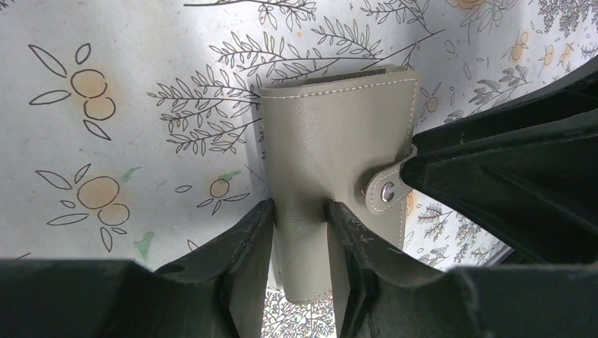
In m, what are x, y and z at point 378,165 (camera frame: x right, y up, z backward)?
(0.037, 0.001, -0.152)

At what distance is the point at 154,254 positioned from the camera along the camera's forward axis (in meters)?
0.132

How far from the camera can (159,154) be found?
122 mm

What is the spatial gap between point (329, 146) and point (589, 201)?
0.333ft

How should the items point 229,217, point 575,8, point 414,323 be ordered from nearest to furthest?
point 414,323 → point 229,217 → point 575,8

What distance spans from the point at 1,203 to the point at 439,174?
16.0cm

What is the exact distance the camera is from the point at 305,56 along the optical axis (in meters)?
0.141

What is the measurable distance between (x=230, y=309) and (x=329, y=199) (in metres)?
0.086

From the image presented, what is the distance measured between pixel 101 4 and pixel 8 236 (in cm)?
7.9

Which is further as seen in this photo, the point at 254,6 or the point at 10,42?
the point at 254,6

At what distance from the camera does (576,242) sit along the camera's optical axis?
127mm

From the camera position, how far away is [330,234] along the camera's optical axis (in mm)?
129

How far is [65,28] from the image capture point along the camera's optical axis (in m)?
0.099

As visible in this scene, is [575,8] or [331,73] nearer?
[331,73]

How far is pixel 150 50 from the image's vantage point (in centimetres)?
11.2

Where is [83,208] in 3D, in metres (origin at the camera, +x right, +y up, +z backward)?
(-0.074, -0.014, -0.114)

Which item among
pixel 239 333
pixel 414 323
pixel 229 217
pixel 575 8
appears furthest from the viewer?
pixel 575 8

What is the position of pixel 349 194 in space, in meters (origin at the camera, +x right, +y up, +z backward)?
(0.023, -0.012, -0.151)

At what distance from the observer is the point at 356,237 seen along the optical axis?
96 millimetres

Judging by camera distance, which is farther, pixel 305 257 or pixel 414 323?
pixel 305 257

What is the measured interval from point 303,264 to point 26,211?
107mm

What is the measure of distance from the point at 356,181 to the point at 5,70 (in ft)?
0.417

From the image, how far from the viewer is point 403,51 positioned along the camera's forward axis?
16.9 cm
